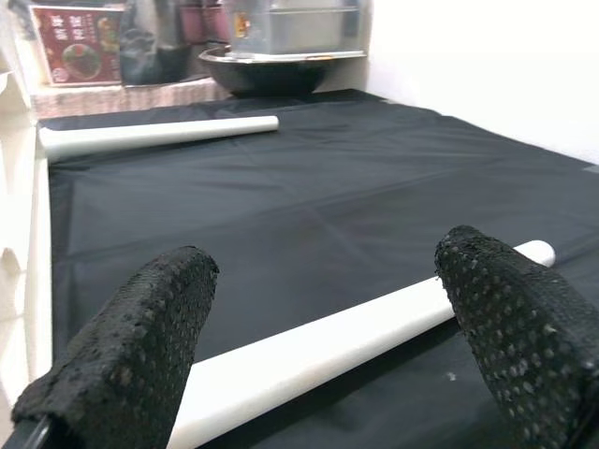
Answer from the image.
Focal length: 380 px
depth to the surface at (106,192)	46.3 centimeters
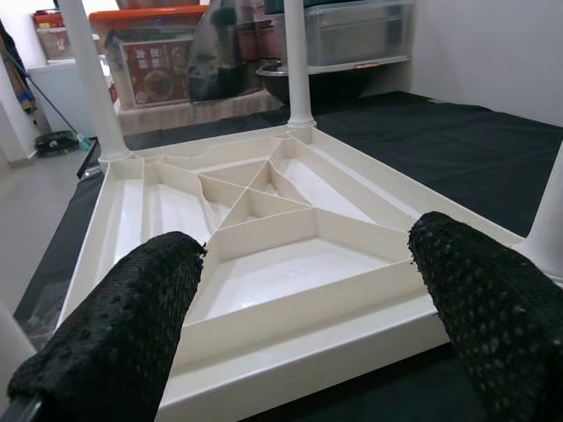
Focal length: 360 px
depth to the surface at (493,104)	75.4 centimeters
